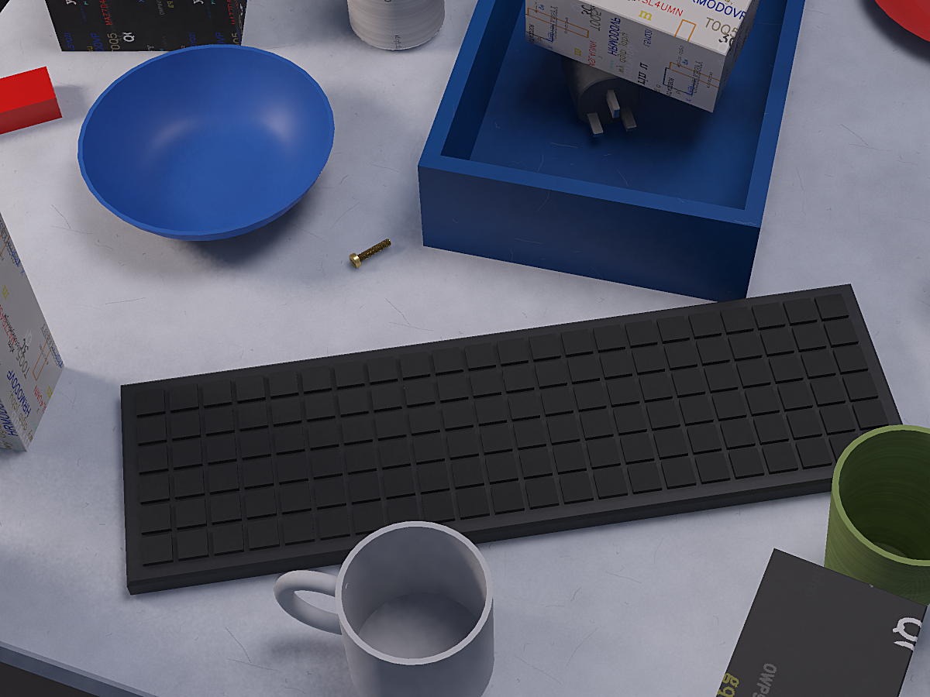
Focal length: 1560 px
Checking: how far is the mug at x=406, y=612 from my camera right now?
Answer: Roughly 0.823 m from the viewpoint.
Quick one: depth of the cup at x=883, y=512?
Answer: The cup at x=883, y=512 sits about 0.820 m away.
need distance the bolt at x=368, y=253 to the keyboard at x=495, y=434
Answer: About 0.158 m.
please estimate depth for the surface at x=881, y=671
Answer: Depth: 0.635 m.
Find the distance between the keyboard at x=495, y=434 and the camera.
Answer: Around 0.870 m.
